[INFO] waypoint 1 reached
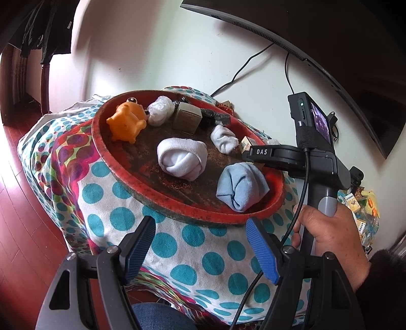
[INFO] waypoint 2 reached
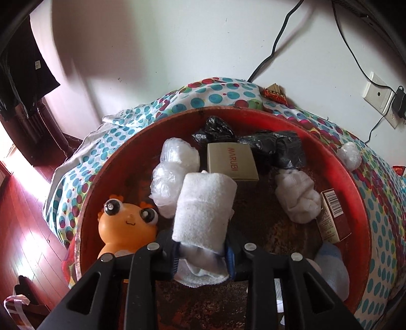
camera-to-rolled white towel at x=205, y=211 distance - 9.3 cm
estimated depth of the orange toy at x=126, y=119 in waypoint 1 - 17.1 cm
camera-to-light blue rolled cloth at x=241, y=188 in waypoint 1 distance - 18.1 cm
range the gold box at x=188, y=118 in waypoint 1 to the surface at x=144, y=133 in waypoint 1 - 8.2 cm
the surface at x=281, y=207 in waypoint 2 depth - 15.8 cm
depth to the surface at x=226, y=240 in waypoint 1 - 16.0 cm
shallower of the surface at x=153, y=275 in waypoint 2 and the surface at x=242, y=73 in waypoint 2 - The surface at x=153, y=275 in waypoint 2
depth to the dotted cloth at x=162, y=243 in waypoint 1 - 13.0 cm
